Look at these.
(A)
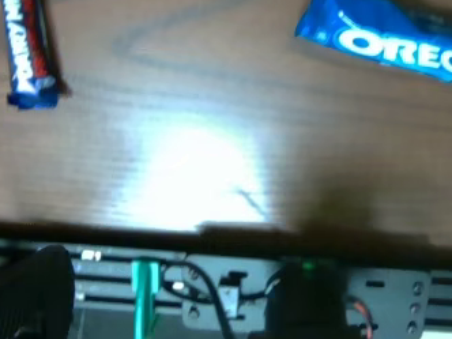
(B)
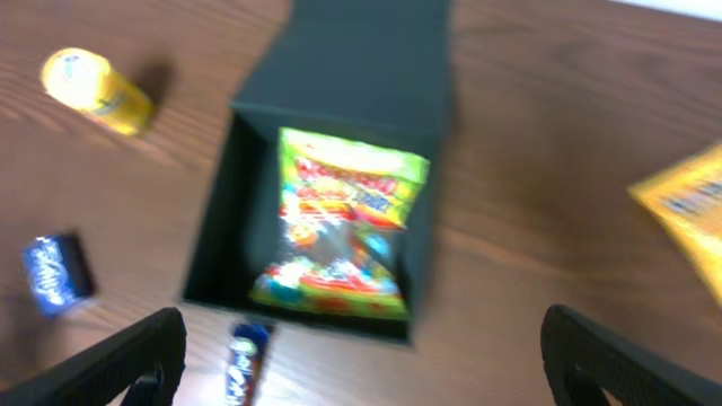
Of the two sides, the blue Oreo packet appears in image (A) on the right.
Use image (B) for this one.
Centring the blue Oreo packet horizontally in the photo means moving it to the right.
